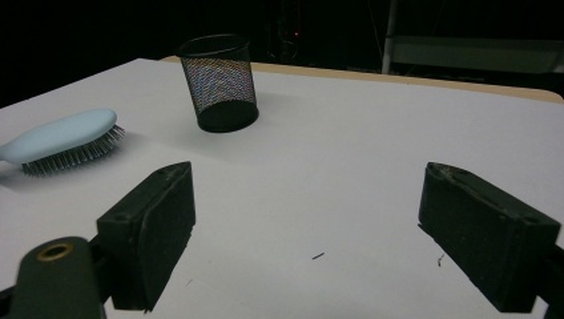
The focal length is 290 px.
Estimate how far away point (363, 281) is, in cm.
18.9
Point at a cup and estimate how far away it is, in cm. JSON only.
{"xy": [212, 55], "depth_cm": 30.4}
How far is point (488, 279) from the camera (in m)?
0.070
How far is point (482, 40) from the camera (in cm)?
140.6
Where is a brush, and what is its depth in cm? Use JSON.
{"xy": [71, 141], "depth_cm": 30.4}
